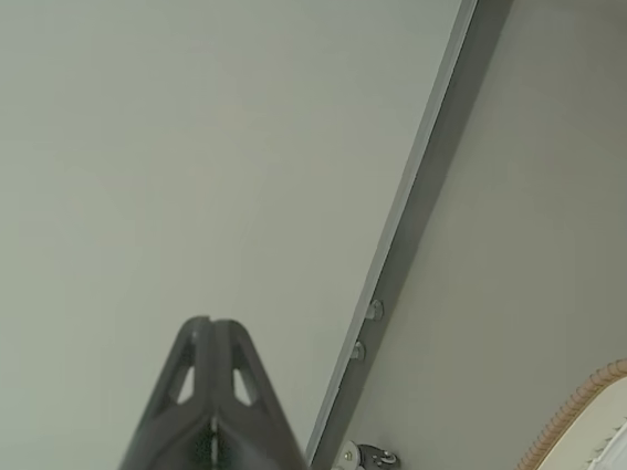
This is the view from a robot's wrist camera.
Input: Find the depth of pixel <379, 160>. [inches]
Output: 30 inches.
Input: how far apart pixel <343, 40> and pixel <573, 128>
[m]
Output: 0.26 meters.
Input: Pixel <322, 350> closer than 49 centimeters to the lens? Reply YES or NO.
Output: NO.
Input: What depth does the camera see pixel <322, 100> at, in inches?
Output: 28 inches.
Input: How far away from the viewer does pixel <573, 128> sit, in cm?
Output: 65 centimeters.
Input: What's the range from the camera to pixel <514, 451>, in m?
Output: 0.65 meters.
